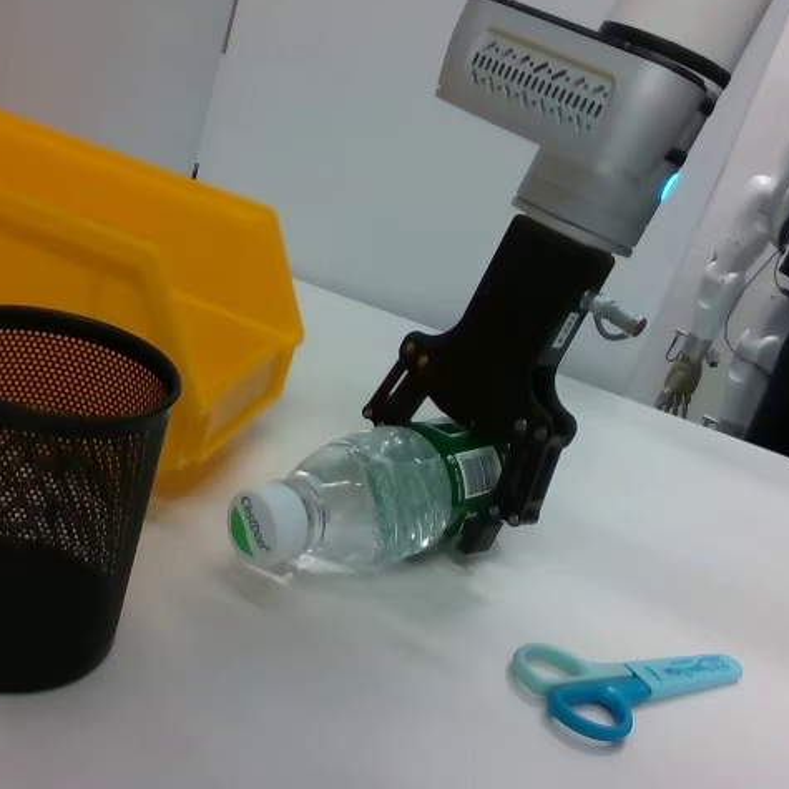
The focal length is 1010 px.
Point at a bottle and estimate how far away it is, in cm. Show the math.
Position in the image: (376, 499)
Edge pixels: (347, 435), (391, 566)
Span in the image = √((391 - 347)² + (566 - 435)²) = 138 px
True span ≈ 6.1 cm
Distance from the camera = focal length × true span / span in the image = 1010 × 6.1 / 138 = 44.6 cm
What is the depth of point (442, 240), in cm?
84.4
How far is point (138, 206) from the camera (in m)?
0.549
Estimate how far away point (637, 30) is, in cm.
39.5
